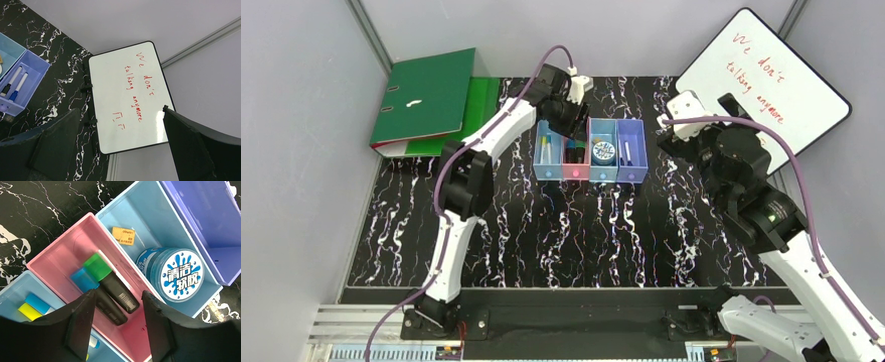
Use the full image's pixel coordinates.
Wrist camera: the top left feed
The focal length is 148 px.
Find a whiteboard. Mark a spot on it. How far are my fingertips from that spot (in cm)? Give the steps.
Where the fingertips would meet: pixel (120, 111), depth ≈ 14.9 cm
Whiteboard: pixel (128, 94), depth ≈ 57.4 cm
Ahead = object depth - fingertip depth = 57.4 - 14.9 = 42.5 cm
Right of the fingertips ≈ 2.6 cm
Down from the fingertips ≈ -0.9 cm
Straight-line distance = √(ahead² + right² + down²) = √(42.5² + 2.6² + (-0.9)²) = 42.6 cm
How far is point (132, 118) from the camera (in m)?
0.54
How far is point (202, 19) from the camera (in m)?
0.53
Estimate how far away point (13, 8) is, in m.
0.53
